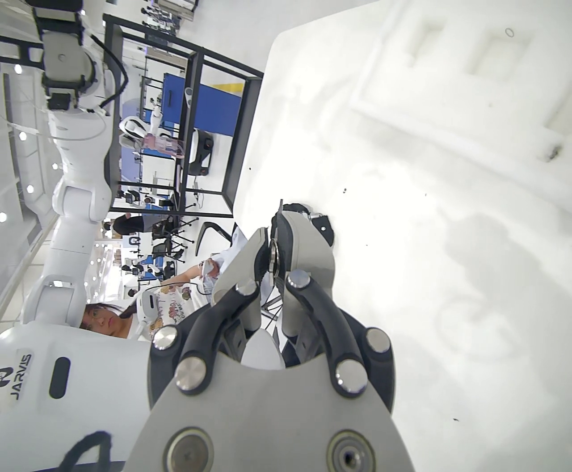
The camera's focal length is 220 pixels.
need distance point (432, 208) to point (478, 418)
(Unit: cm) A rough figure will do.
25

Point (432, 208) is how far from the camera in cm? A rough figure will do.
27

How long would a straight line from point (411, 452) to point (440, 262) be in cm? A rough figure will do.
27

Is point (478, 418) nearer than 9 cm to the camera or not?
no

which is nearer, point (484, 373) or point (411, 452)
point (484, 373)

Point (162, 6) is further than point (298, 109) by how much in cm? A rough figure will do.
321

